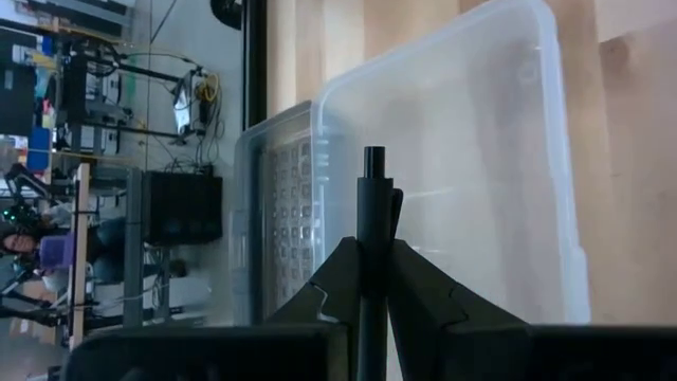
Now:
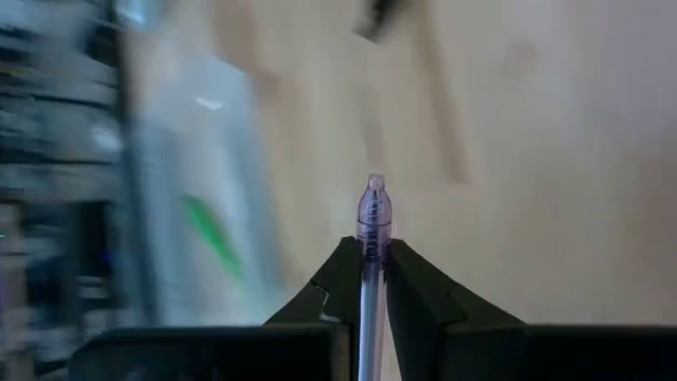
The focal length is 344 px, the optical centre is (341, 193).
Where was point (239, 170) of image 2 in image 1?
[487, 199]
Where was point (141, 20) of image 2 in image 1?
out of view
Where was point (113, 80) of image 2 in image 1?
[247, 46]
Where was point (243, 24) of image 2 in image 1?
out of view
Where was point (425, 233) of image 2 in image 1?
out of view
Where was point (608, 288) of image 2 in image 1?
out of view
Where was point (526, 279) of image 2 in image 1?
out of view
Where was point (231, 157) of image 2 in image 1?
[469, 173]
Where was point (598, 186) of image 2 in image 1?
out of view
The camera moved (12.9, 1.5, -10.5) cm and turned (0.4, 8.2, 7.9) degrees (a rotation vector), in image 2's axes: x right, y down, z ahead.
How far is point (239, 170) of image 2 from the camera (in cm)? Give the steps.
Same point in image 1: (487, 199)
Lens distortion: small
With the camera's turn undone = (487, 199) rotated by (-0.4, -8.2, -7.9) degrees = (432, 185)
Parallax in x = 432 - 239 = 193 px
Pixels from centre = 432 - 341 = 91 px
Depth = (focal length * move right - pixels from centre * move ahead) / parallax = (344 * 12.9 - 91 * (-10.5)) / 193 = (4437.6 - (-955.5)) / 193 = 5393.1 / 193 = 27.9 cm
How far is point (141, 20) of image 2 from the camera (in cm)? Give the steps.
Same point in image 1: out of view, so can't triangulate
Depth ~ 38.2 cm
